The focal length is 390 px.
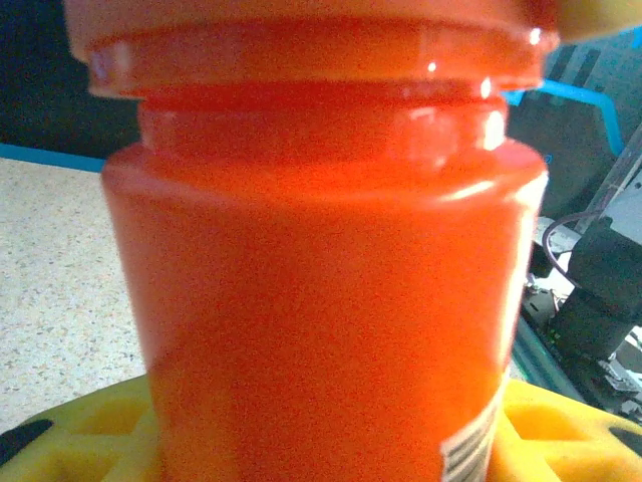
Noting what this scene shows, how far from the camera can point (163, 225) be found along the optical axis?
0.154 feet

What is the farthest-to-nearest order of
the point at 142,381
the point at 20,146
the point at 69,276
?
1. the point at 20,146
2. the point at 69,276
3. the point at 142,381

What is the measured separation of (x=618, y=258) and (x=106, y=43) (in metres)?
0.424

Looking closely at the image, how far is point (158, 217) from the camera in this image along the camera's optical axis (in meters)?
0.047

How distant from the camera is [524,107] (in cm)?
60.9

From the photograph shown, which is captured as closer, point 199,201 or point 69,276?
point 199,201

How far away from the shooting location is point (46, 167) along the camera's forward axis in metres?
0.521

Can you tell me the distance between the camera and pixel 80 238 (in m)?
0.409

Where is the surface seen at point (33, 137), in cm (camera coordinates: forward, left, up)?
(57.2, 42.5, 15.3)

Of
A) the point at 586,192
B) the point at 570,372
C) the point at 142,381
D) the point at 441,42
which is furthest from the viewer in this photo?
the point at 586,192

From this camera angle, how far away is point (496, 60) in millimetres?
46

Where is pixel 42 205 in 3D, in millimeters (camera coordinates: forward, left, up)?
(446, 321, 40)

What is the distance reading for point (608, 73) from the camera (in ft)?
1.947

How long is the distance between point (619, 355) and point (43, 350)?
1.812 ft

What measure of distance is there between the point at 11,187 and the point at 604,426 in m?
0.586

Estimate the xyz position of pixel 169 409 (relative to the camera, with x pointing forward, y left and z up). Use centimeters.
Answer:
(5.7, 2.2, -2.5)

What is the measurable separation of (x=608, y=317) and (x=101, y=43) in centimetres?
46.4

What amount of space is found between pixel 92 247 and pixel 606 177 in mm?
802

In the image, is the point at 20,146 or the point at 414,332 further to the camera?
the point at 20,146

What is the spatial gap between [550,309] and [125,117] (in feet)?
2.070

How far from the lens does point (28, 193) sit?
0.461 m

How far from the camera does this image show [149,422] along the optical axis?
0.064m
